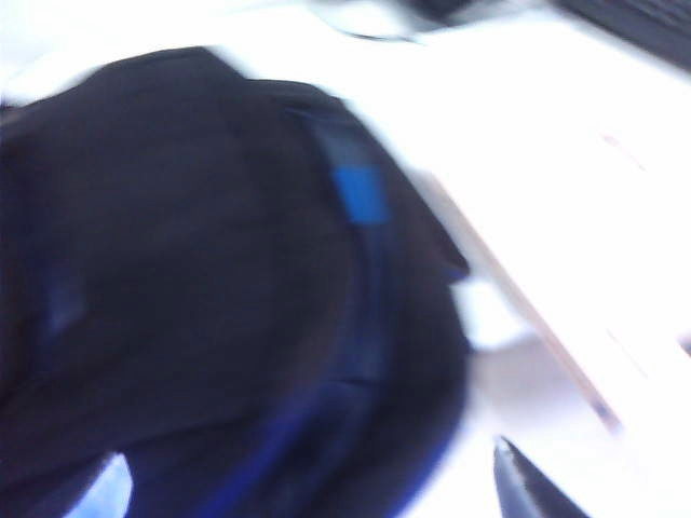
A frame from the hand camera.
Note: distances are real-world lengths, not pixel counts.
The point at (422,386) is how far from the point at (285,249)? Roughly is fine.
8 centimeters
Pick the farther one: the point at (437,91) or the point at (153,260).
the point at (437,91)
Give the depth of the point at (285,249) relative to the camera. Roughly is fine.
22 centimeters
